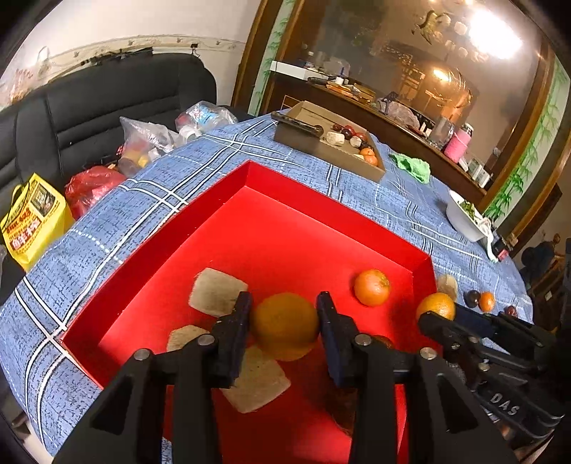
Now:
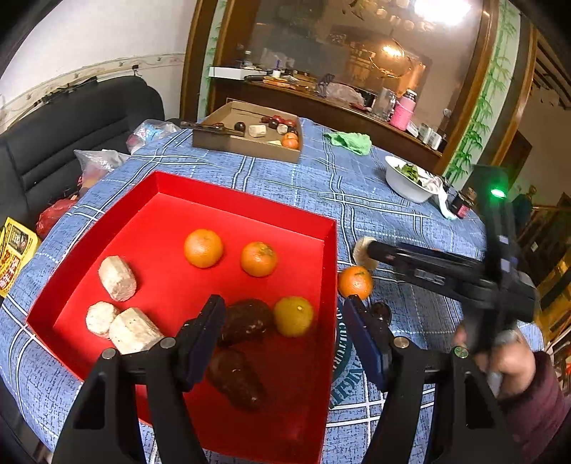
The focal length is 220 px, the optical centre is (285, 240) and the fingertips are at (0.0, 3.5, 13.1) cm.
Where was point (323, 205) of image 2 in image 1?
[409, 234]
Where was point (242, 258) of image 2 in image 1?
[360, 285]
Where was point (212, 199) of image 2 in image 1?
[312, 207]
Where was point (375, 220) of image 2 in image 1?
[447, 256]
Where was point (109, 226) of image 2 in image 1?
[195, 217]
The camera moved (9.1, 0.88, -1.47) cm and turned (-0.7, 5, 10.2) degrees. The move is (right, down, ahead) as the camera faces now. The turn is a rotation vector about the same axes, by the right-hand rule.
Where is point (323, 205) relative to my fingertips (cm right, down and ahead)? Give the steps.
Same point in image 1: (409, 234)
Lens distortion: too large to triangulate
Depth ~ 29.9 cm
Right of the camera ~ 5.4 cm
Down from the camera ~ -4.9 cm
Offset = (right, down, depth) - fingertips = (5.4, -4.9, 29.9) - (0.0, 3.5, 13.1) = (5.4, -8.4, 16.8) cm
If I closed now, would that point be between the fingertips? no
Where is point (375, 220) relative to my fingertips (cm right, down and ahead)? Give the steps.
Same point in image 1: (447, 256)
Lens distortion: too large to triangulate
Depth ~ 30.7 cm
Right of the camera ~ 13.5 cm
Down from the camera ~ -3.0 cm
Offset = (right, down, depth) - fingertips = (13.5, -3.0, 30.7) - (0.0, 3.5, 13.1) = (13.5, -6.5, 17.6) cm
If I closed now, would that point be between the fingertips? no
